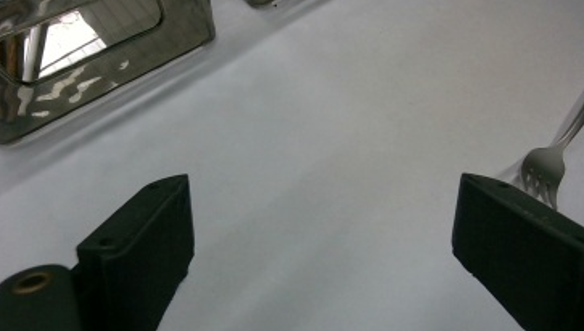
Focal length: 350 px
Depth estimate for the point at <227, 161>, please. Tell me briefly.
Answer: Approximately 20.4 cm.
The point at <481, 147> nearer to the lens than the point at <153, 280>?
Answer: Nope
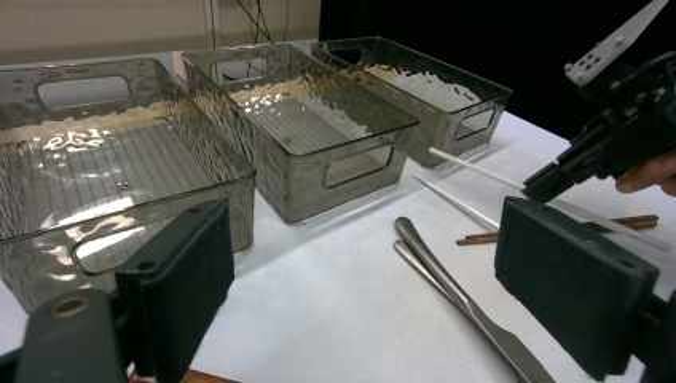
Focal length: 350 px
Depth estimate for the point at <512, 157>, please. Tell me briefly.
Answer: Approximately 48.1 cm.
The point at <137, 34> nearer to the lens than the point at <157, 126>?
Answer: Nope
